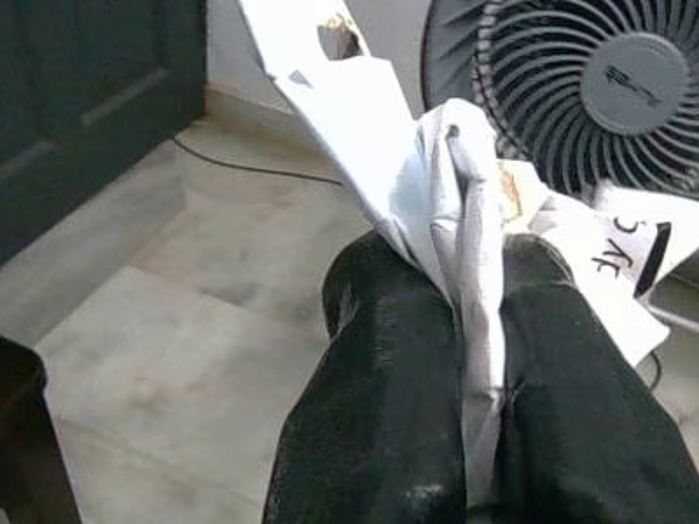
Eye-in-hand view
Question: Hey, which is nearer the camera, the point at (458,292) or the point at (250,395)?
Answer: The point at (458,292).

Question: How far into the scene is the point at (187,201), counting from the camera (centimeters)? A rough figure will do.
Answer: 131 centimetres.

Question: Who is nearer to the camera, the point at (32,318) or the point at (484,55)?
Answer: The point at (484,55).

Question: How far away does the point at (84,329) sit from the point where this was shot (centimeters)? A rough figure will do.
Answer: 108 centimetres.

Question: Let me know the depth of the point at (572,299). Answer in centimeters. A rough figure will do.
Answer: 7 centimetres.

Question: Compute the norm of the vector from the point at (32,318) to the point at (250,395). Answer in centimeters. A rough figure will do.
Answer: 35 centimetres.

